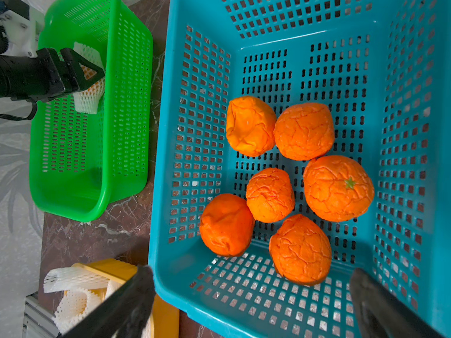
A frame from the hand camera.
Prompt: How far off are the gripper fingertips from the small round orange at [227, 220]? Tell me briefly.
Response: approx 139 mm

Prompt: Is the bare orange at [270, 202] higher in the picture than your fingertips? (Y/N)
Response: Y.

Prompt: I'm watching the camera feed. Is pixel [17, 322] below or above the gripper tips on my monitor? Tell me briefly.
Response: In the image, pixel [17, 322] is below the gripper tips.

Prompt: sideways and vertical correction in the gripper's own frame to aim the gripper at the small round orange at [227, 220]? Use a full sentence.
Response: It's 27 mm to the left and 72 mm down in the gripper's frame.

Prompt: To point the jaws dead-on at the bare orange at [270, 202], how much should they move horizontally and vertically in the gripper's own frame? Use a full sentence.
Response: It's 21 mm to the right and 45 mm down in the gripper's frame.

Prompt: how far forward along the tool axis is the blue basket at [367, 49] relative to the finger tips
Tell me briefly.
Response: Something like 203 mm.

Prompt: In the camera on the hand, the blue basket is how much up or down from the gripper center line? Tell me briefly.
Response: 95 mm up in the tool frame.

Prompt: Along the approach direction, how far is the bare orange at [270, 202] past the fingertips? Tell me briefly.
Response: 113 mm or so.

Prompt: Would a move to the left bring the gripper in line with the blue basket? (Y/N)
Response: N

